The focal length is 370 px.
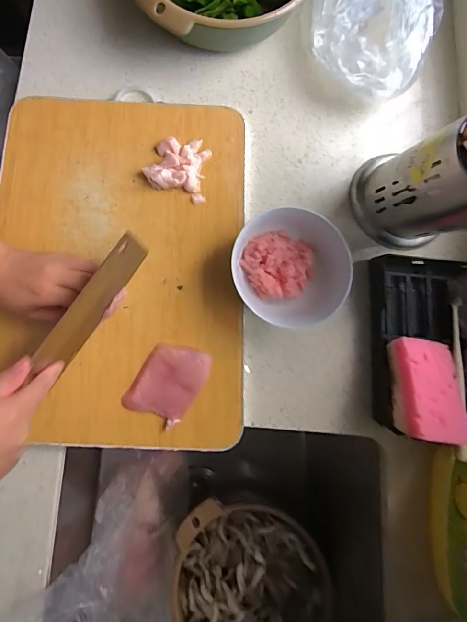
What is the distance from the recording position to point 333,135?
1.524 ft

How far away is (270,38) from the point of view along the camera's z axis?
437 mm

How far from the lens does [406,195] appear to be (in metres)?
0.388

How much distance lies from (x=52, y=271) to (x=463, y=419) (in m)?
0.430

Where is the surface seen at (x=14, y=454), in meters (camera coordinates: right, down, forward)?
(-0.182, 0.108, 0.325)

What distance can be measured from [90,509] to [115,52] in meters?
0.689

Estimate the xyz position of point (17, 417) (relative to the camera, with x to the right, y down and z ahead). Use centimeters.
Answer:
(-17.9, 7.9, 31.7)

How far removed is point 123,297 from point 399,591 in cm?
42.0

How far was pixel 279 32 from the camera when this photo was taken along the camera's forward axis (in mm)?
442

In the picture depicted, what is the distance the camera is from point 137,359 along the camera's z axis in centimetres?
43.8

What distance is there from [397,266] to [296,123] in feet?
0.702

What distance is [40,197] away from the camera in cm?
39.4

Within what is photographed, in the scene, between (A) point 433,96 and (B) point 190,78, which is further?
(A) point 433,96

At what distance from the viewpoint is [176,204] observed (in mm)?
425

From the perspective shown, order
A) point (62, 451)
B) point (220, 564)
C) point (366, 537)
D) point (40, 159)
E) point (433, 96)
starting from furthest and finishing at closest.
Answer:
point (366, 537)
point (220, 564)
point (433, 96)
point (62, 451)
point (40, 159)

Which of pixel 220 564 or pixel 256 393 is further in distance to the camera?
pixel 220 564

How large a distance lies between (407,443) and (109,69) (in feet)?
1.875

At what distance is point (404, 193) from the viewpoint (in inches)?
15.34

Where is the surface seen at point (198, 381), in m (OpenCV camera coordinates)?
(-0.043, 0.062, 0.432)

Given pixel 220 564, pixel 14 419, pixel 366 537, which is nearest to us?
pixel 14 419

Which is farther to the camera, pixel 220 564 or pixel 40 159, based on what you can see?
pixel 220 564

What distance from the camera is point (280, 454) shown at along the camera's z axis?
85.3 cm

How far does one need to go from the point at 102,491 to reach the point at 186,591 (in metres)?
0.168
